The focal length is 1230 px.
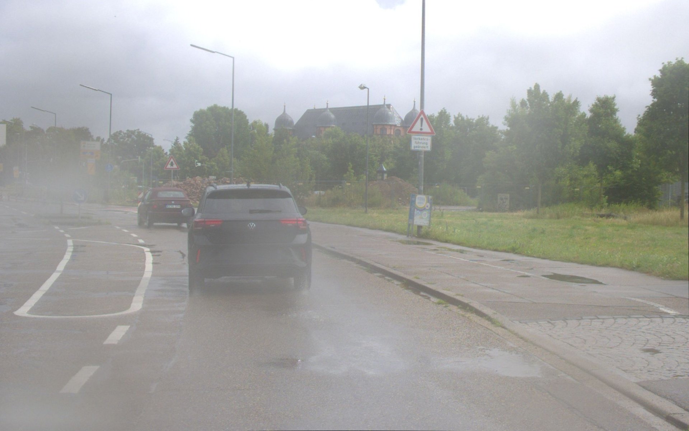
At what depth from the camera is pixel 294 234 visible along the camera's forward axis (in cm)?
1672

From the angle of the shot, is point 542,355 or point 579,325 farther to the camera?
point 579,325

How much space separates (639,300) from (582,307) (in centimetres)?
124

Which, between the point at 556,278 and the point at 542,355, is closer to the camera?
the point at 542,355

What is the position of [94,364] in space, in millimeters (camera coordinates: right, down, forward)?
(-2128, 1307, 10549)

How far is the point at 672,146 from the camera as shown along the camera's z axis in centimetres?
5150

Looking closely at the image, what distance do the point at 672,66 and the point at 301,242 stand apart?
125 ft

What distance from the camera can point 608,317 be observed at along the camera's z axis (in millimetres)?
13498

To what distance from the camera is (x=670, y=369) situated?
1009cm

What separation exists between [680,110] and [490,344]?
136 ft

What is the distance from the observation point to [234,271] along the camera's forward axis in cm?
1669

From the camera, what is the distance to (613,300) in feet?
49.6

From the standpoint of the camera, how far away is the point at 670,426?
25.8 ft

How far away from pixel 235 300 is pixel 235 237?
2.78 ft

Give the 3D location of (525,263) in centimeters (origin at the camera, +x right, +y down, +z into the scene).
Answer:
(338, 95, 2268)

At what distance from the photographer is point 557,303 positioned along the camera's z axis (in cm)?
1450

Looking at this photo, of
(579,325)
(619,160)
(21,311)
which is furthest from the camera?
(619,160)

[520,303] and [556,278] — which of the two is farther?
[556,278]

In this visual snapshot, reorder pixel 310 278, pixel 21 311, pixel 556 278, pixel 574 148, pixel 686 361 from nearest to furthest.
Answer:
pixel 686 361
pixel 21 311
pixel 310 278
pixel 556 278
pixel 574 148

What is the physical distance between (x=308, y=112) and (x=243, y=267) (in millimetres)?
19750

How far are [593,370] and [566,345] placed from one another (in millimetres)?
1457

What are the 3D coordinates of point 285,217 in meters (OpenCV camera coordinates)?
(-0.76, 0.09, 16.71)

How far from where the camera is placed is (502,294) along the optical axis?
52.0 feet
